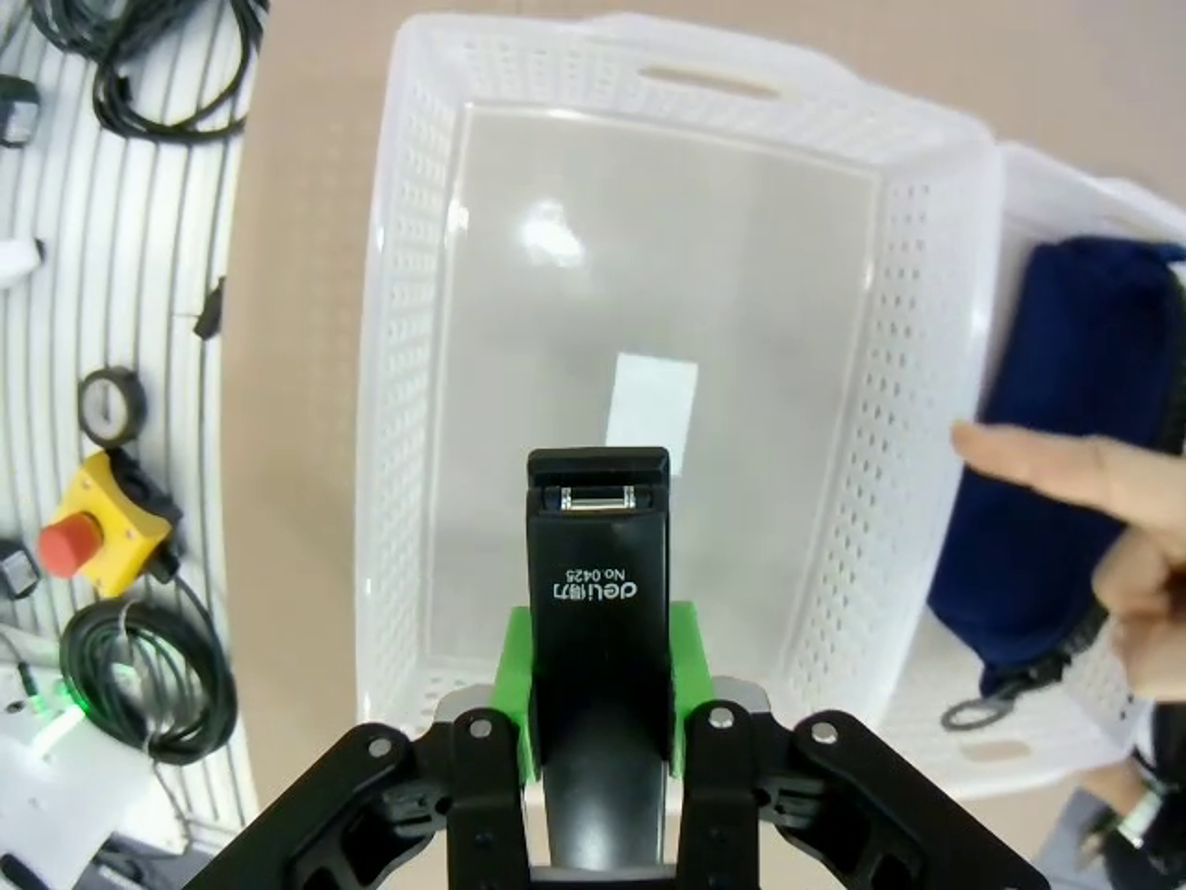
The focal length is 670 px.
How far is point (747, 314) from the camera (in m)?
0.283
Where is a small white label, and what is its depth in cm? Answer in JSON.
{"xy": [653, 399], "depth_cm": 29.1}
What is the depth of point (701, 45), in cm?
18.9
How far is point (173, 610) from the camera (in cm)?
45.1
